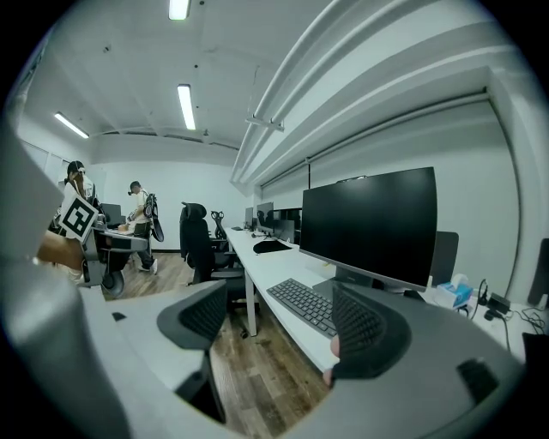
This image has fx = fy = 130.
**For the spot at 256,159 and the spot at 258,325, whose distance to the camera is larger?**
spot at 256,159

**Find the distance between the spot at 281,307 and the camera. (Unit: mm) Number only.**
381

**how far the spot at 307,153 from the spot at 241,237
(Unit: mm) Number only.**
1397

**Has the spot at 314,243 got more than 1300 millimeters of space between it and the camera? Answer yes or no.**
No.

